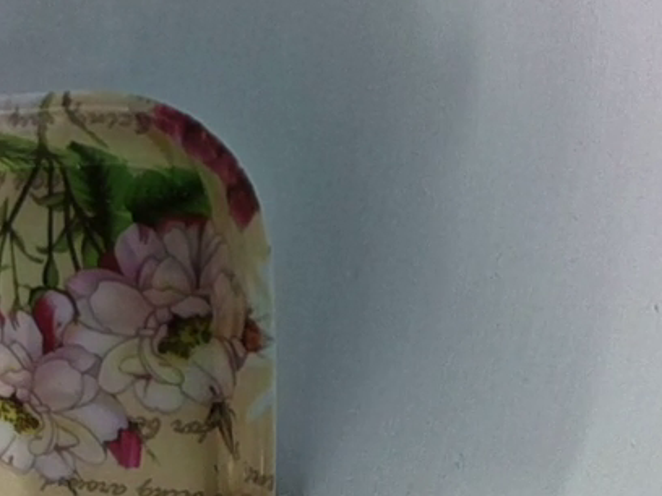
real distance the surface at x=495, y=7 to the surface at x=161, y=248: 7.0 cm
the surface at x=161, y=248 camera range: 8.7 cm
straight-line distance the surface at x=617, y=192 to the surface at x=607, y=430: 4.7 cm
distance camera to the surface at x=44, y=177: 8.4 cm
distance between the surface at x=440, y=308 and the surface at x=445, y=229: 1.4 cm
